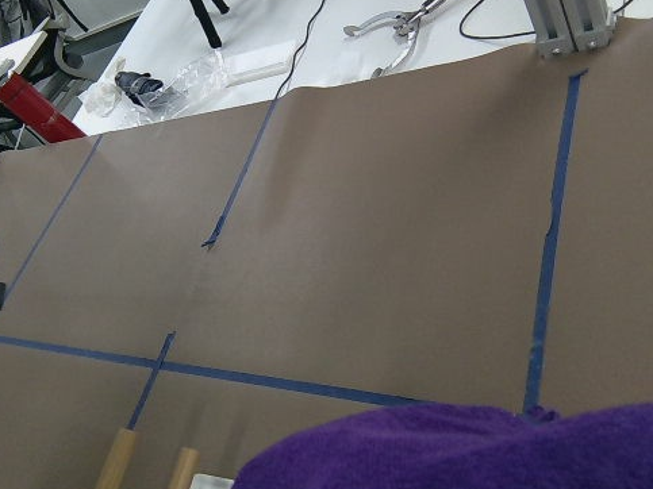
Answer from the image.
does the spot at <334, 204> exceed 100 centimetres in distance from the camera
(1) Yes
(2) No
Answer:
2
Estimate how far from the lens the spot at <431, 6> is.
(1) 97 centimetres
(2) 213 centimetres
Answer:
1
Does the gap between the lens and the spot at <292, 296> exceed 88 centimetres?
(1) Yes
(2) No
Answer:
2
Which object, the spot at <244, 287> or the spot at <276, 92>, has more distance to the camera?
(1) the spot at <276, 92>
(2) the spot at <244, 287>
Answer:
1
From the camera's point of view, is the spot at <307, 345> more than 40 centimetres away?
(1) No
(2) Yes
Answer:
2
Estimate depth: the spot at <292, 338>.
(1) 30 centimetres
(2) 62 centimetres
Answer:
2
What's the 3D distance the spot at <244, 287> to the spot at <334, 204>?
(1) 14 centimetres
(2) 6 centimetres
Answer:
1
